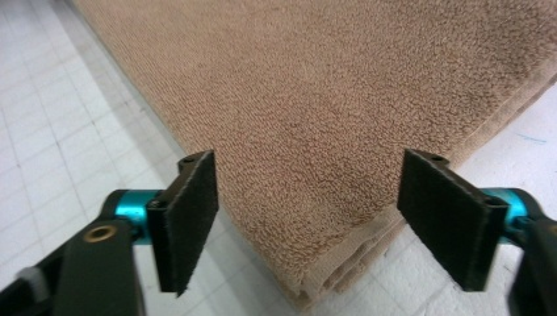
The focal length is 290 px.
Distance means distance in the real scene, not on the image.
What's the distance between the spot at pixel column 459, row 102 and the spot at pixel column 238, row 65?
That's roughly 0.109 metres.
How far is the spot at pixel column 478, row 152 from where the picture was taken?
It's roughly 0.148 metres from the lens.
I'd like the distance from the camera to the spot at pixel column 238, row 65.
I'd say 0.155 metres.
which one closer to camera, the spot at pixel column 371, row 291 or the spot at pixel column 465, row 228?
The spot at pixel column 465, row 228 sits closer.
Tell me the distance between the camera and the spot at pixel column 459, row 102.
The depth is 0.127 metres.
What's the 3D distance the spot at pixel column 371, row 291 to the spot at pixel column 369, row 53?
About 0.111 metres.
Please report the distance between the lens and the spot at pixel column 369, row 53.
It's 0.142 metres away.
